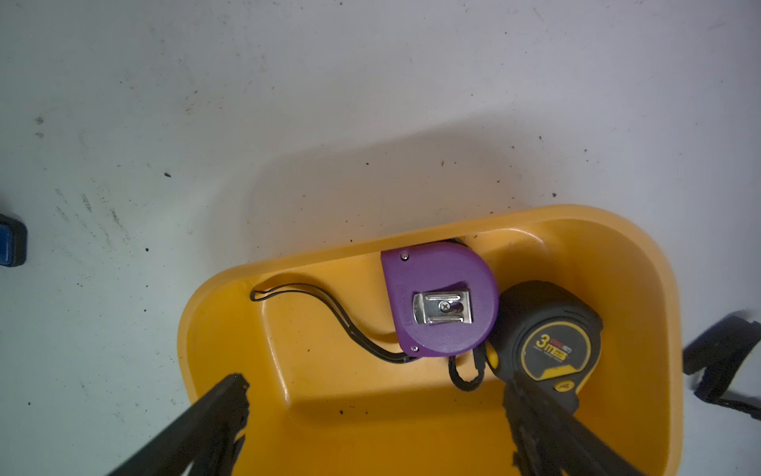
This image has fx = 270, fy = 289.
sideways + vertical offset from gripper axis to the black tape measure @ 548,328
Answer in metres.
0.097 metres right, then 0.024 metres down
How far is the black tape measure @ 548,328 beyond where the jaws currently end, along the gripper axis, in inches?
1.9 inches
